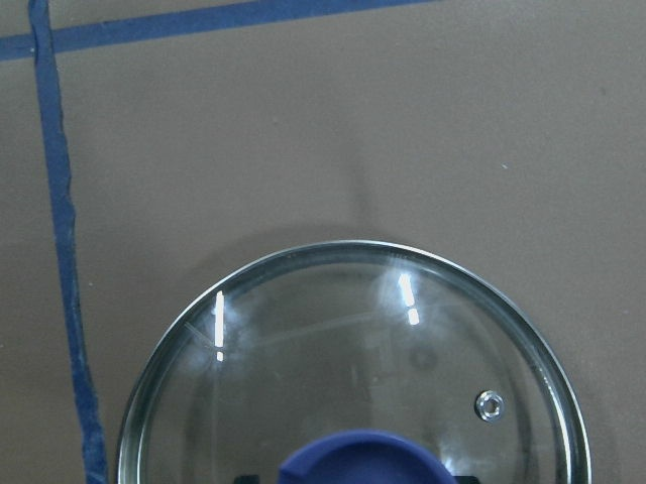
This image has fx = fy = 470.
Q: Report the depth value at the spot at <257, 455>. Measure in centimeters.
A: 19.1
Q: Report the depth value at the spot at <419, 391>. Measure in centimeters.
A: 19.1
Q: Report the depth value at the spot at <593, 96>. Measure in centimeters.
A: 19.8
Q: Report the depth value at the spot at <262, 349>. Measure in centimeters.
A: 19.2
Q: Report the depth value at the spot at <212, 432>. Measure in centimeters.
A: 19.1
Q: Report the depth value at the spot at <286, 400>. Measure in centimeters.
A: 19.2
